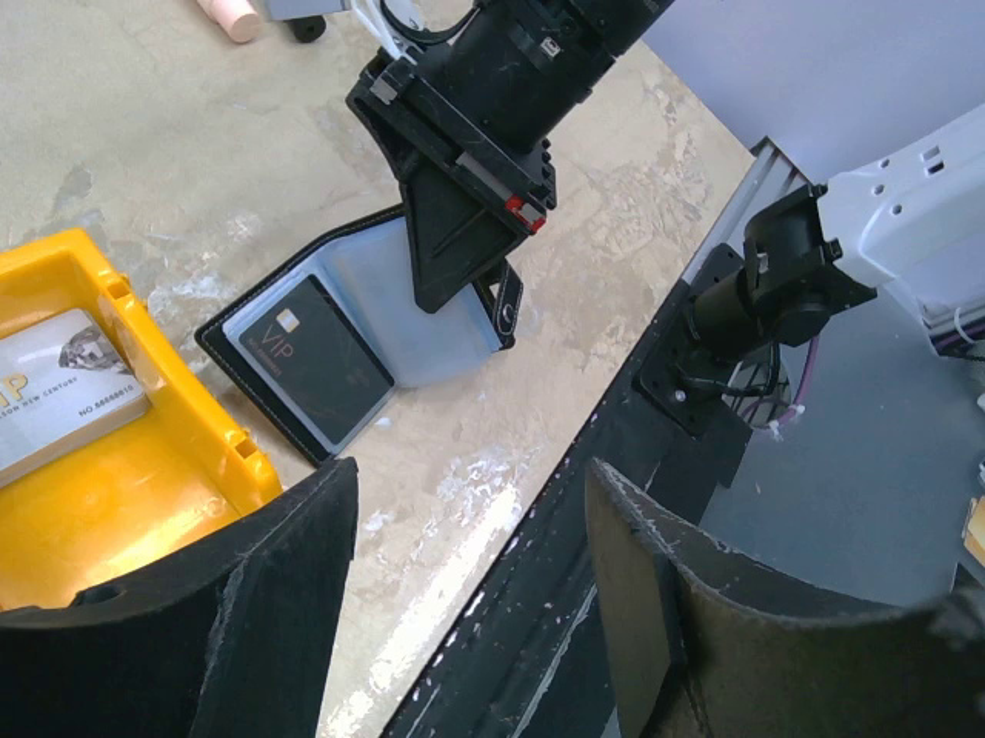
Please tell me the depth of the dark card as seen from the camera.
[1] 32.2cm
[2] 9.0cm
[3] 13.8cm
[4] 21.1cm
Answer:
1
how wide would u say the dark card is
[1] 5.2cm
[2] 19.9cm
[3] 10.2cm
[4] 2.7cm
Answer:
1
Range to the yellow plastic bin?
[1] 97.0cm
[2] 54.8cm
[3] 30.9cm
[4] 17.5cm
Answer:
3
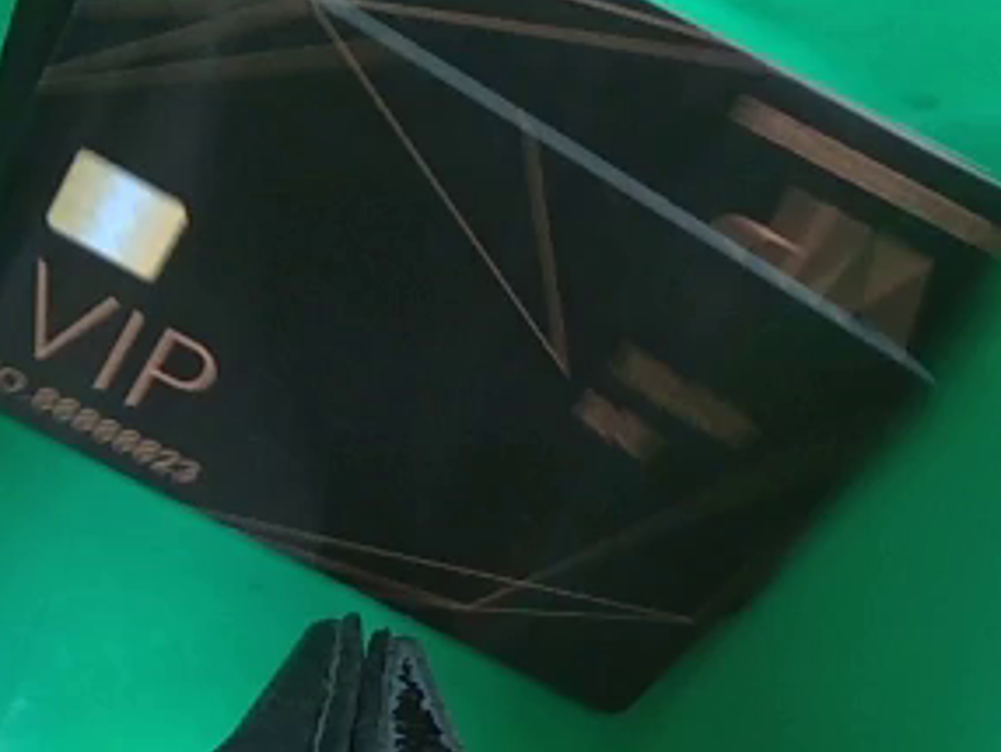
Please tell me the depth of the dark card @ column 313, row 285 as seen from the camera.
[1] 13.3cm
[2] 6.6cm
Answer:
1
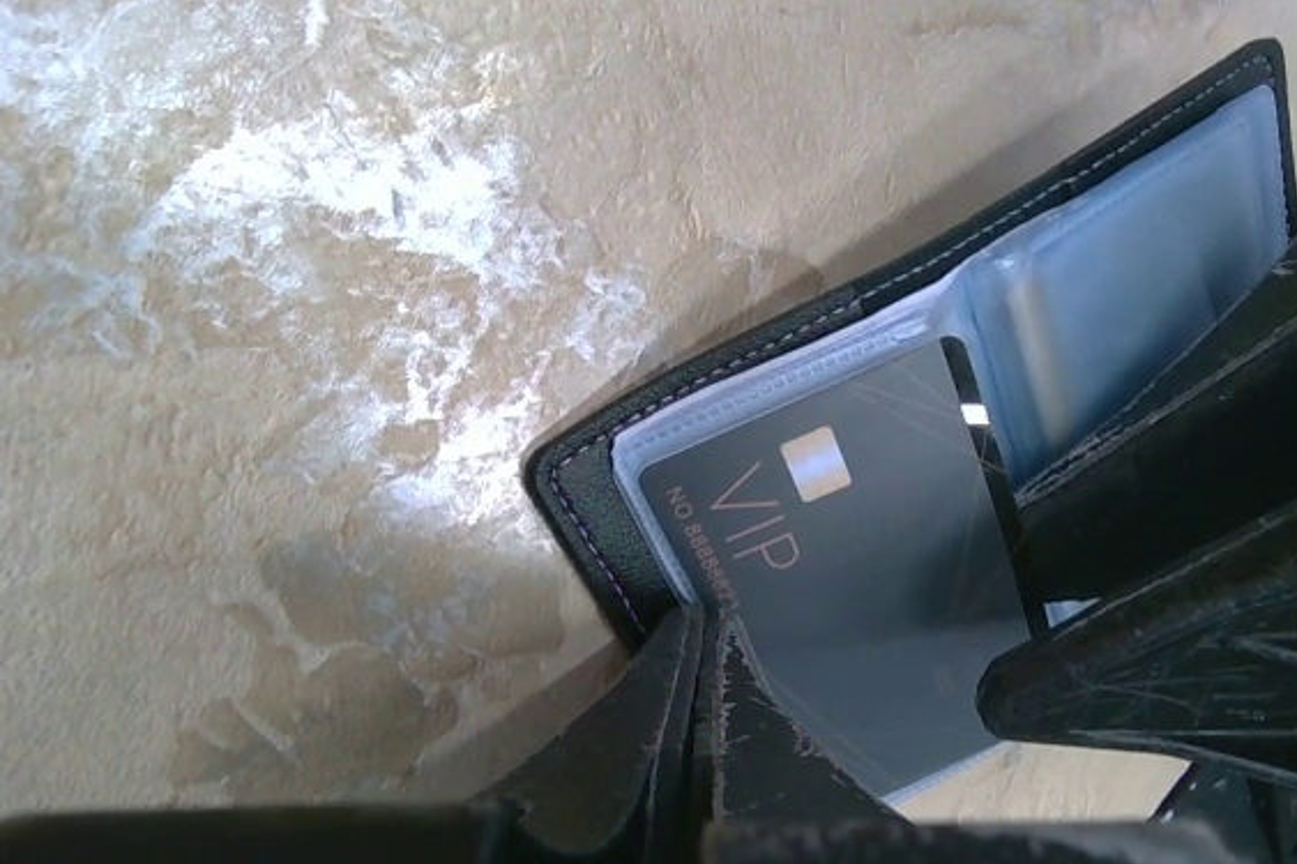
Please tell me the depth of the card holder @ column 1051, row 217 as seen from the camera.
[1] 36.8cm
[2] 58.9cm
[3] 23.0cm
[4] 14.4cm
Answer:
4
